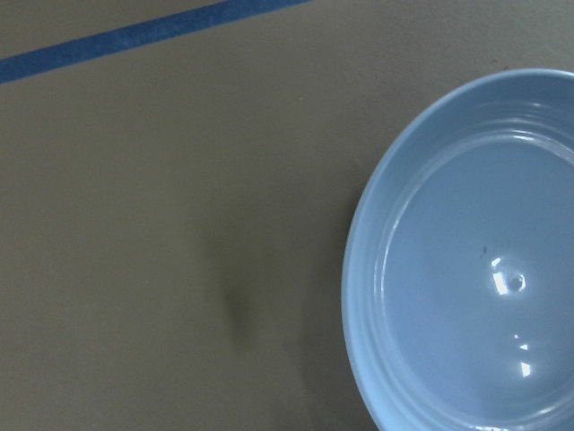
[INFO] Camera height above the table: 186 millimeters
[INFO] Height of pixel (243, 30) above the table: 0 millimeters
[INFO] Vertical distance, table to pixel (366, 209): 18 millimeters
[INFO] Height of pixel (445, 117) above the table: 16 millimeters
